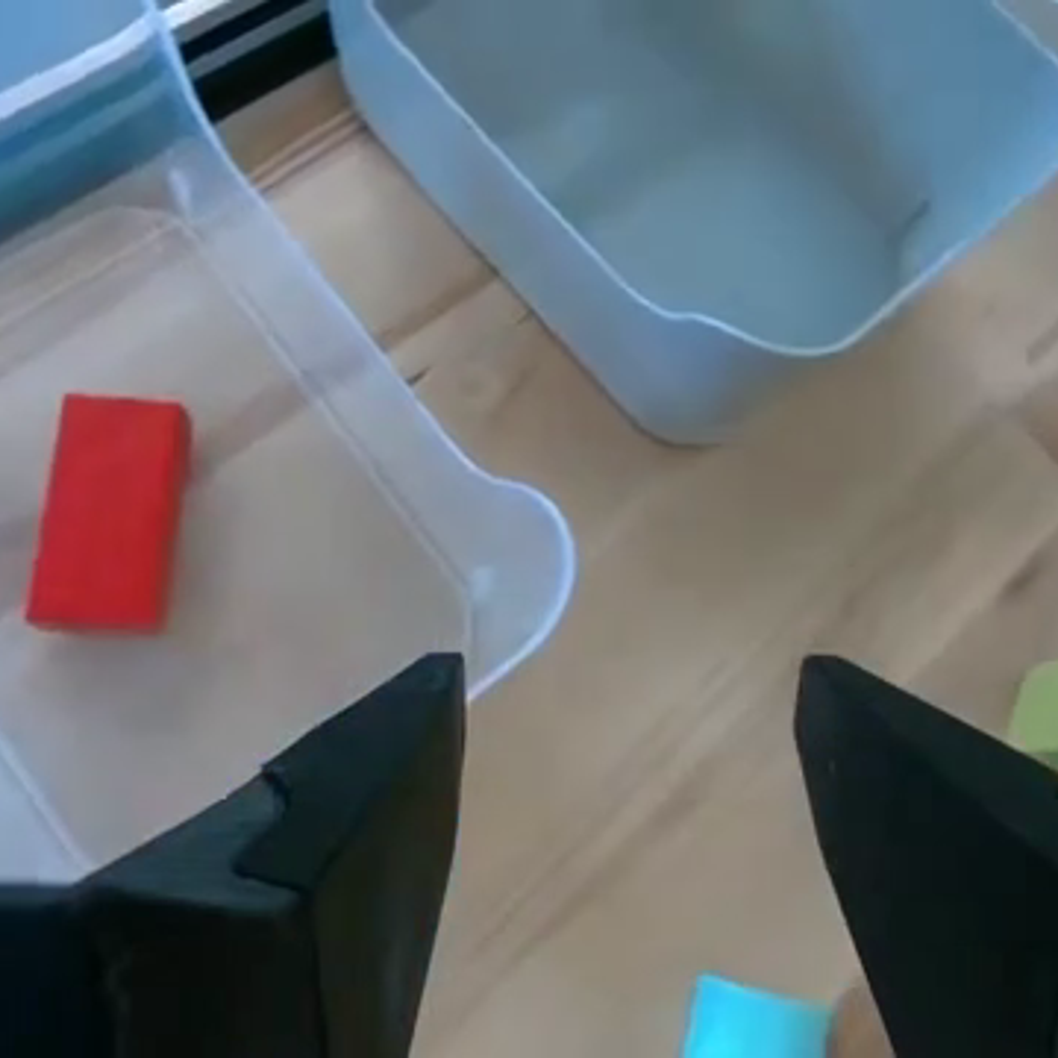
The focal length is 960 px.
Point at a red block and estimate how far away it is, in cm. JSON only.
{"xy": [110, 512], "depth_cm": 24.5}
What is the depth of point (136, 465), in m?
0.249
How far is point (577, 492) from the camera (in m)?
0.289
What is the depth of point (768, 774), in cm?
27.4
